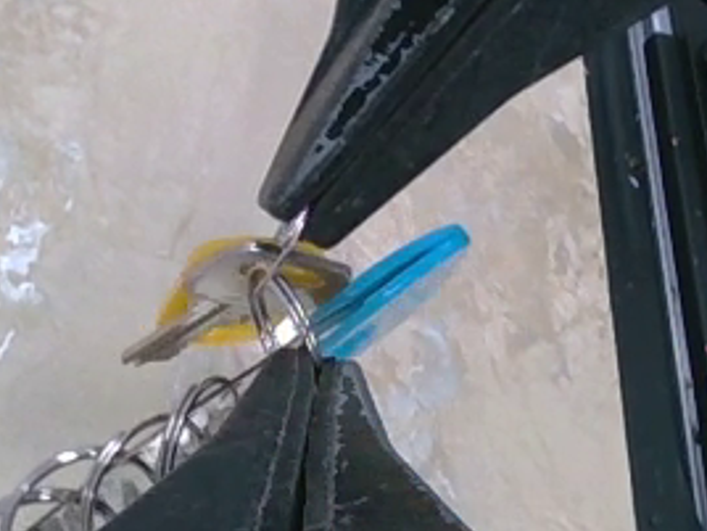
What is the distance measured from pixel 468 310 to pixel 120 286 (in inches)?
5.08

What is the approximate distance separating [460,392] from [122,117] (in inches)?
6.16

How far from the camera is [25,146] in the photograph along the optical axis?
0.351 meters

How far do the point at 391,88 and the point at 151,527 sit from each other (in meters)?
0.064

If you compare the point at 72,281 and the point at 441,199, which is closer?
the point at 72,281

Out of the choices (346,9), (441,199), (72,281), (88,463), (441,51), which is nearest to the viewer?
(441,51)

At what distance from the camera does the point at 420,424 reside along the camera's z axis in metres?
0.364

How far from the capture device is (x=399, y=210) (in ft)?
1.298

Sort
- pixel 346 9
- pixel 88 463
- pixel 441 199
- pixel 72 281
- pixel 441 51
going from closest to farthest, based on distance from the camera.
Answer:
1. pixel 441 51
2. pixel 346 9
3. pixel 88 463
4. pixel 72 281
5. pixel 441 199

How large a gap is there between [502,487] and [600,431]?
0.163 ft

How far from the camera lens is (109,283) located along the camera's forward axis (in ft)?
1.126

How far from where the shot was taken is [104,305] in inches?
13.37

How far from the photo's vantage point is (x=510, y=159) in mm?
426

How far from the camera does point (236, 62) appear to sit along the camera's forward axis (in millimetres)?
396

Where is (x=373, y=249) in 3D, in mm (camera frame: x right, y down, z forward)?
(8, -6, 385)

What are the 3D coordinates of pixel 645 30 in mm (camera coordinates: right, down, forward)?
(141, -113, 487)

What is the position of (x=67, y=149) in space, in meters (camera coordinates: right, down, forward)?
(-0.099, -0.041, 0.357)

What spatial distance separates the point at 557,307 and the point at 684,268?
0.229 feet

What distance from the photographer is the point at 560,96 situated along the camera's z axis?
452 millimetres

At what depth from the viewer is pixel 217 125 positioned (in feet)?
1.253

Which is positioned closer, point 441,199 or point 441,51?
point 441,51

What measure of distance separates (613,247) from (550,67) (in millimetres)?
319

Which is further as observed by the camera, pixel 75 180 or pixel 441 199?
pixel 441 199
